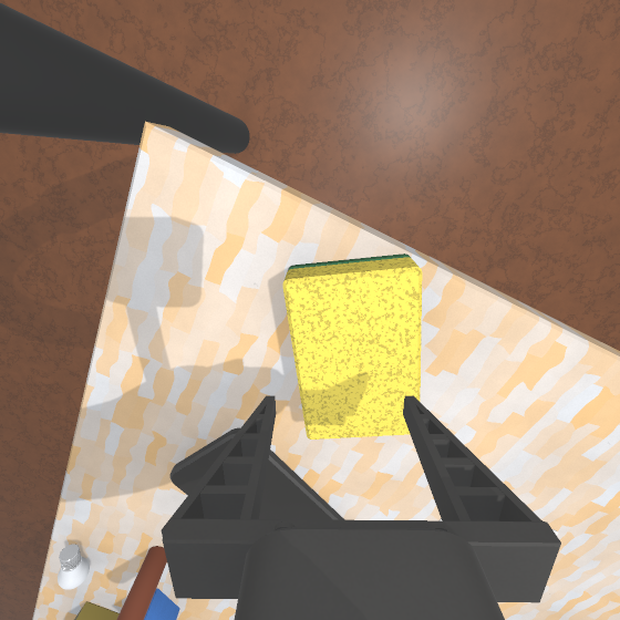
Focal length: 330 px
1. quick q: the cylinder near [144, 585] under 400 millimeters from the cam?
Yep
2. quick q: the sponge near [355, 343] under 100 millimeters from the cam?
Nope
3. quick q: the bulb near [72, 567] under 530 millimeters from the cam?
Yep
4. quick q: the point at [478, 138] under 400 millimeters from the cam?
Nope
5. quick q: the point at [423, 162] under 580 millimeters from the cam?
Nope
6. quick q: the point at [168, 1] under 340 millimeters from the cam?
Nope
